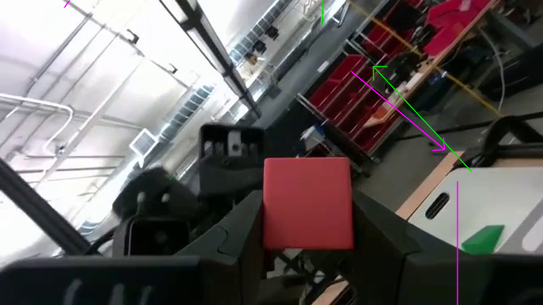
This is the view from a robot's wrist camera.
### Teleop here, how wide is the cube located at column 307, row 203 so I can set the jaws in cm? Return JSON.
{"result_cm": 2.9}

